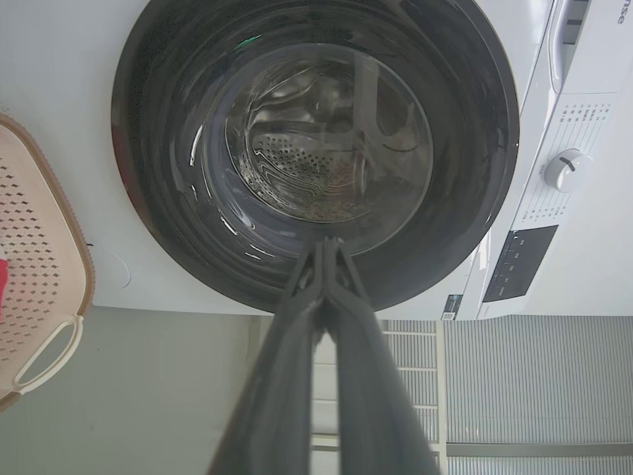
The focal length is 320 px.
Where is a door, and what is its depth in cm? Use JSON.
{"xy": [161, 197], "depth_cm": 43.4}
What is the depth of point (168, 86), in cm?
36.3
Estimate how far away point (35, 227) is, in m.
0.437
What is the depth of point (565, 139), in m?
0.409
